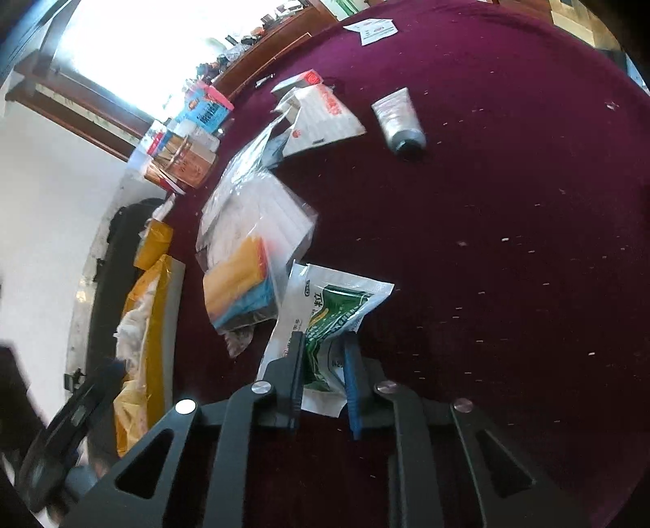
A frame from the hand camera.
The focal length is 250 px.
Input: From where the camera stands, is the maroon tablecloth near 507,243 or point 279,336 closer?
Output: The maroon tablecloth near 507,243
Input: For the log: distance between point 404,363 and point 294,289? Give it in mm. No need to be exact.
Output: 75 millimetres
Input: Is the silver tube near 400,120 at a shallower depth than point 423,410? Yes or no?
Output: No
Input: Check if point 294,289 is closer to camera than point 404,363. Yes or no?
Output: No
